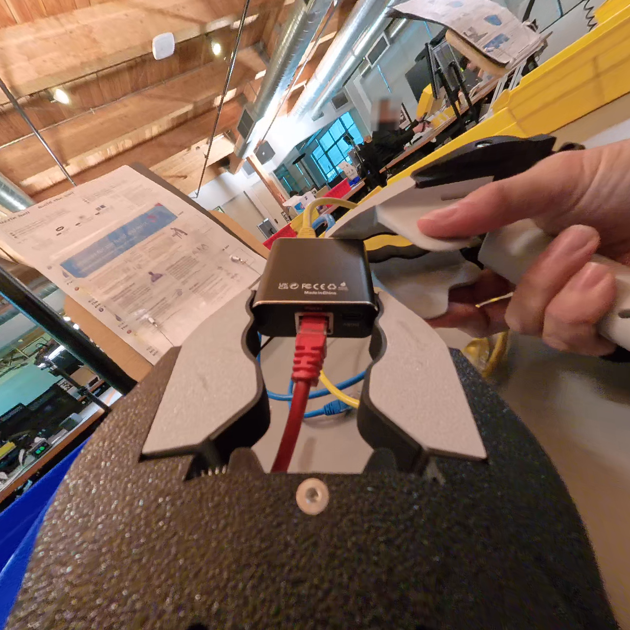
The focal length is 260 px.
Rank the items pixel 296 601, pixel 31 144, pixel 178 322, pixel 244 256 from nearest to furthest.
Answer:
1. pixel 296 601
2. pixel 178 322
3. pixel 244 256
4. pixel 31 144

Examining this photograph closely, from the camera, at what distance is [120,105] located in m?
3.583

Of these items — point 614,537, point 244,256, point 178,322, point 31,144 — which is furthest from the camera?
point 31,144

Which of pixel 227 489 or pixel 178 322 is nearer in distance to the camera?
pixel 227 489

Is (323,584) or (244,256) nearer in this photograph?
(323,584)

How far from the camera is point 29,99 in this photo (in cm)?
277.5

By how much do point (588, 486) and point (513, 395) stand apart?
5.6cm

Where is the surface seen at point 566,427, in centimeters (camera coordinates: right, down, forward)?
(13.0, 5.8, 13.6)

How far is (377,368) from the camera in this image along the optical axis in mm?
81

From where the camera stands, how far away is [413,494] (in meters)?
0.049

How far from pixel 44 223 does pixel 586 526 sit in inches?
30.70

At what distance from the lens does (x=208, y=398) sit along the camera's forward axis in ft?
0.235

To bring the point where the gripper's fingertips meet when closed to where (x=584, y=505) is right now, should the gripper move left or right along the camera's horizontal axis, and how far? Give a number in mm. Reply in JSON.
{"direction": "right", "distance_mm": 114}

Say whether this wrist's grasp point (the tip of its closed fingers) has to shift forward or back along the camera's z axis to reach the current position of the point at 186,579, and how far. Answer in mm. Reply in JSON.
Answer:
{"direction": "back", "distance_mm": 103}

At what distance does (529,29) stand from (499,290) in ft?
4.403

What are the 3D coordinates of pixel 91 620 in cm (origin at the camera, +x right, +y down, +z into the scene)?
(-3.1, 4.2, 3.6)

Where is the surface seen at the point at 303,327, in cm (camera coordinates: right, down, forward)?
(-0.5, 0.5, 11.0)

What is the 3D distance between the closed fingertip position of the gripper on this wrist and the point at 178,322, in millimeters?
394

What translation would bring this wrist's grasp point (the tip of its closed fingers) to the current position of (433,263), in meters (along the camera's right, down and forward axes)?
(0.075, -0.022, 0.023)

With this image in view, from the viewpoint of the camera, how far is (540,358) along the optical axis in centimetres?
17.3

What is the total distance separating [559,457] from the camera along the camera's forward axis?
0.129m

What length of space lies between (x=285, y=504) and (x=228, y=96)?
256.79 inches

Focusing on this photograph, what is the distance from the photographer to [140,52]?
2743mm

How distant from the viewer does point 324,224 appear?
1190 millimetres

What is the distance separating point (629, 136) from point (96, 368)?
112.4 centimetres

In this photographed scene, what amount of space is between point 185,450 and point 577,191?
0.166 meters

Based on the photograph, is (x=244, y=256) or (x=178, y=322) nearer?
(x=178, y=322)
